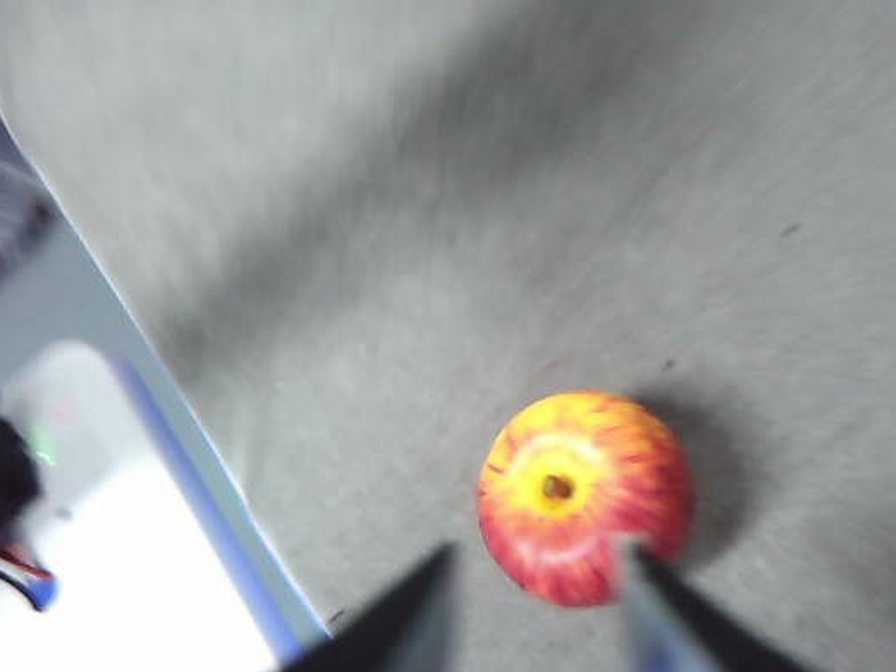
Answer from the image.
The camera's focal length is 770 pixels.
[request] Which way is the apple from the gripper, left or right?
[reply] Right
[request] Distance the end effector must still advance to draw level with the apple?
[reply] 10.8cm
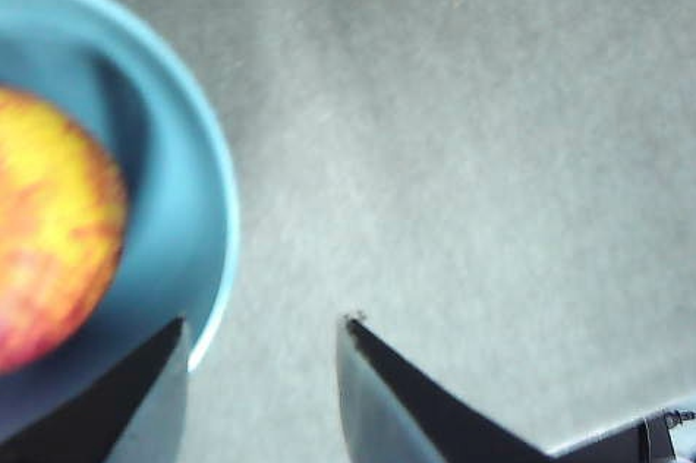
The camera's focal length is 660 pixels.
[request] Which way is the blue bowl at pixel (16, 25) from the gripper, left or right?
[reply] Left
[request] Distance the end effector must still advance to draw level with the blue bowl?
[reply] 7.5cm
